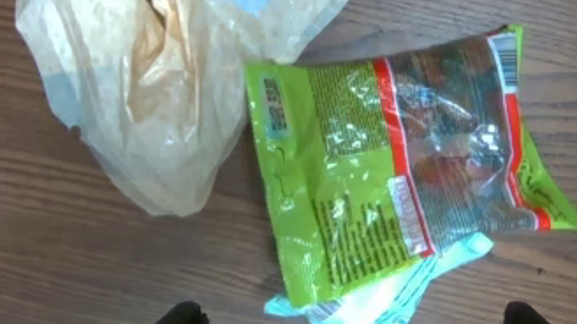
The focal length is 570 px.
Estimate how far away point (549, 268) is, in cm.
38.6
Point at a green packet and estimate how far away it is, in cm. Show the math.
Pixel: (403, 171)
Endpoints: (266, 188), (520, 125)
Size in the image = sqrt((520 - 266)**2 + (188 - 125)**2) = 262 px
Physical size ~ 15.7 cm
Depth = focal length * physical size / size in the image = 570 * 15.7 / 262 = 34.2 cm
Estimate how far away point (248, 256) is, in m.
0.376
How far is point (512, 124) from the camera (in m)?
0.346
